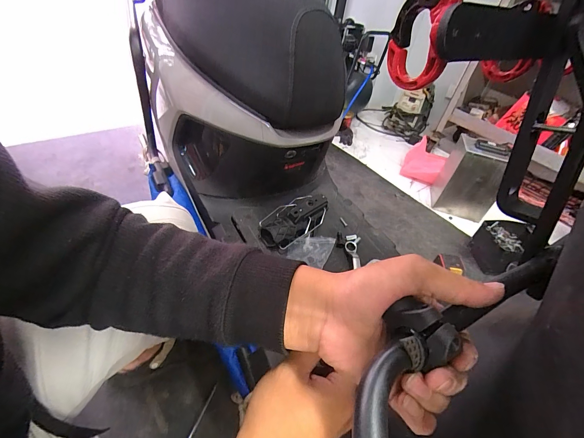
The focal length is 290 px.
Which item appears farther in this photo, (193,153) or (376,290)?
(193,153)

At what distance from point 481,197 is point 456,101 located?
712 millimetres

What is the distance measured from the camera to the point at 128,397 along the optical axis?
0.68 meters

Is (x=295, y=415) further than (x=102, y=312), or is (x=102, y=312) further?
(x=102, y=312)

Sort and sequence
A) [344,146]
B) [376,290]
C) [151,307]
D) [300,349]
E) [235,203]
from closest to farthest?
[376,290], [300,349], [151,307], [235,203], [344,146]

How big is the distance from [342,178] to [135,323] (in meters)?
1.30

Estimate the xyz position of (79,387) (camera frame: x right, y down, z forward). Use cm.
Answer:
(-29.5, 23.4, 40.5)

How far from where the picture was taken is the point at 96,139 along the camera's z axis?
1.40 m

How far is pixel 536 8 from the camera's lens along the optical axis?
23.9 cm

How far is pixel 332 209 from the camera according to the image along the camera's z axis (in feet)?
2.38

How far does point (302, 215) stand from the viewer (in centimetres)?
63.0

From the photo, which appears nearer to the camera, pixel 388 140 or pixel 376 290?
pixel 376 290

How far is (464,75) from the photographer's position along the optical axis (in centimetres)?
152.5

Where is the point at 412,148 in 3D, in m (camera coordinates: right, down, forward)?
(0.712, -0.413, 1.715)

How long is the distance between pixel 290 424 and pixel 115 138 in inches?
62.23

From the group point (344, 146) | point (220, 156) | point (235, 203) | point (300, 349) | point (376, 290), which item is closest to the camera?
point (376, 290)

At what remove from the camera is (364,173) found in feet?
5.03

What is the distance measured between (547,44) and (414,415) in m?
0.29

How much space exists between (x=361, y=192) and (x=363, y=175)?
152mm

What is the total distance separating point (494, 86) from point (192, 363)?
7.003ft

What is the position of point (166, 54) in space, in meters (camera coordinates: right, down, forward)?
(-0.273, -0.358, 0.635)

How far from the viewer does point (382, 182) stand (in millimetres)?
1488

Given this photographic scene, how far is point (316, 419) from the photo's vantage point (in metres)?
0.24
